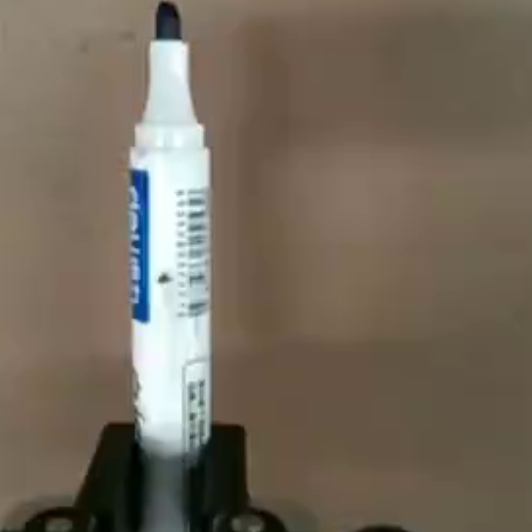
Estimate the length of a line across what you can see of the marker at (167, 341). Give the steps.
Physical size: about 1.4 cm
Edges: (132, 341), (210, 341)
Size in pixels = 210 - 132 = 78 px
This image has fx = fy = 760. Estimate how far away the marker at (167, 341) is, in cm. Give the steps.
Depth = focal length * physical size / size in pixels = 760 * 1.4 / 78 = 13.6 cm
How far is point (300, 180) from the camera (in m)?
0.180
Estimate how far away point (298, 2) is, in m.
0.171
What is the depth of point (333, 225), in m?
0.182
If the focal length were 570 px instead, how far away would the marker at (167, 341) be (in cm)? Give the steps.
Depth = focal length * physical size / size in pixels = 570 * 1.4 / 78 = 10.2 cm
